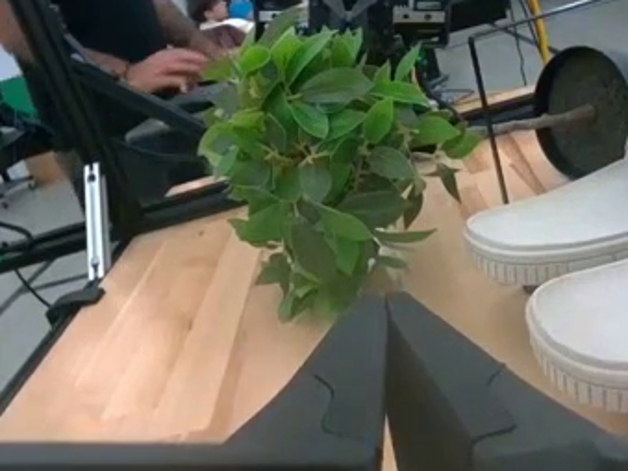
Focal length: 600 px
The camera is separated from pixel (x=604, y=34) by 3847 mm.
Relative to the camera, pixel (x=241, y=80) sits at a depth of 392 mm.
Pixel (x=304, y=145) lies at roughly 383 mm from the camera.
